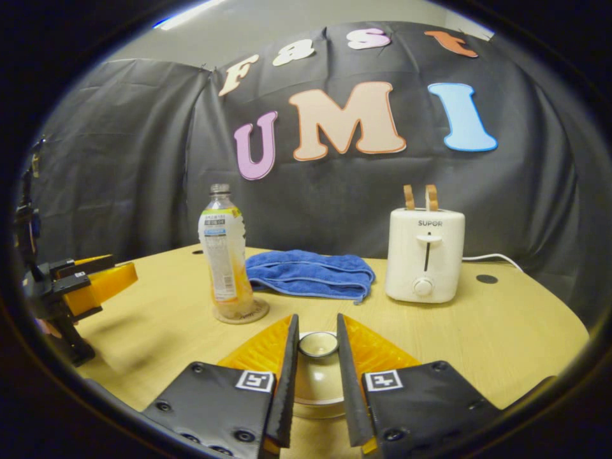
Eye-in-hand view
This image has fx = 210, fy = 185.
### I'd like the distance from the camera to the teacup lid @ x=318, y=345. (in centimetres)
11.7 centimetres

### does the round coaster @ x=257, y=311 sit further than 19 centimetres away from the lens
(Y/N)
Y

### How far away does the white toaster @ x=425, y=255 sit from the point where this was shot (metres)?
0.304 metres

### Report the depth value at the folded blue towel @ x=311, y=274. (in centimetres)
41.6 centimetres

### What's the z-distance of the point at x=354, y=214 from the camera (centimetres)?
66.2 centimetres

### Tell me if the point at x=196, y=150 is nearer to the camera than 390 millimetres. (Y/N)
N

